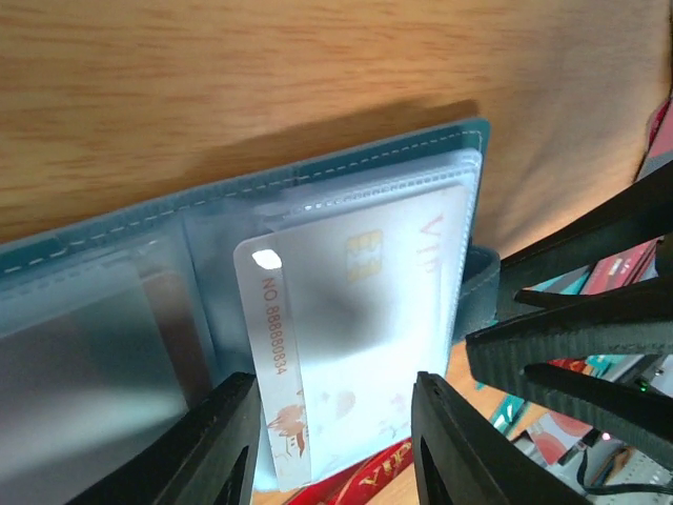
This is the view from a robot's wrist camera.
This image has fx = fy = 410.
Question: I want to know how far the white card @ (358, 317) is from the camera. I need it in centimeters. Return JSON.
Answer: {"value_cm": 9.5}

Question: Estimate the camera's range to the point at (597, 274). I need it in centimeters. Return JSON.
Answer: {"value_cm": 22.3}

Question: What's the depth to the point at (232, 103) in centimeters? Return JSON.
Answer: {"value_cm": 7.4}

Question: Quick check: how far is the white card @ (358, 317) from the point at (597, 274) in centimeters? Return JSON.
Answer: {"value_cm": 18.9}

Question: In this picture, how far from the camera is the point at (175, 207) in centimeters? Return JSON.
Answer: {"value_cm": 7.4}

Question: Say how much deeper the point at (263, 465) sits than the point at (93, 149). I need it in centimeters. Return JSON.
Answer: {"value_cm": 4.4}

